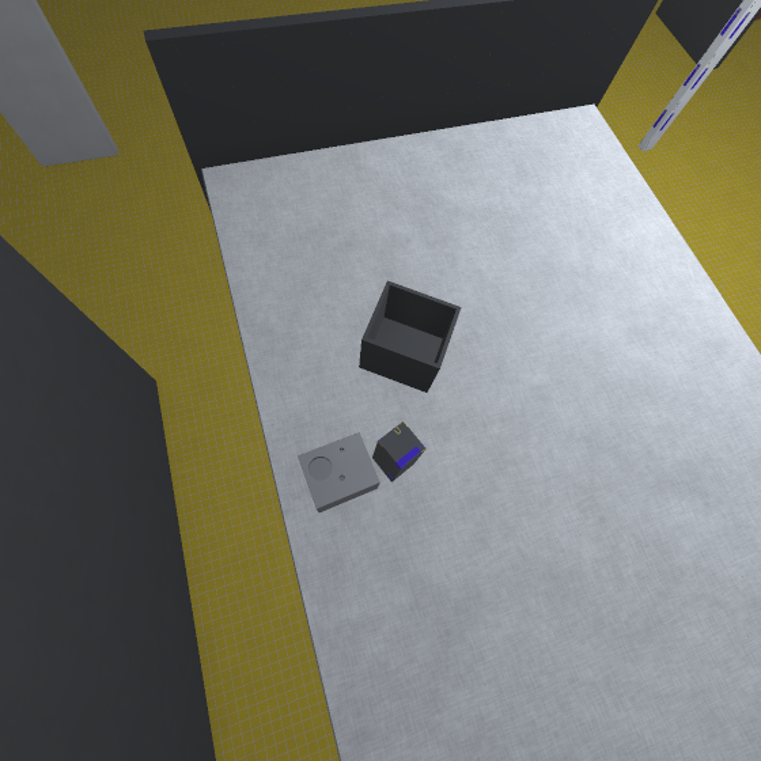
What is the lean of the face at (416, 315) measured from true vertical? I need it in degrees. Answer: 0°
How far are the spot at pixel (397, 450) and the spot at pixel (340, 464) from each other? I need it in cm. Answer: 7.6 centimetres
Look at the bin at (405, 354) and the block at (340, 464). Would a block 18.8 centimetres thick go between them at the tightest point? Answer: No
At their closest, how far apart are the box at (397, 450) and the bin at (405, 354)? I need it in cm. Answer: 8.2 centimetres
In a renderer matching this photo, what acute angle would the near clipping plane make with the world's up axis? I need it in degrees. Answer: 68°
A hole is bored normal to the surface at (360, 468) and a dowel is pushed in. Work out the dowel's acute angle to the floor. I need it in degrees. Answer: 90°
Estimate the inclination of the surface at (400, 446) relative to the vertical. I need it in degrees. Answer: 90°
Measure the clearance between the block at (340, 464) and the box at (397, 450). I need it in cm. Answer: 0.9 centimetres
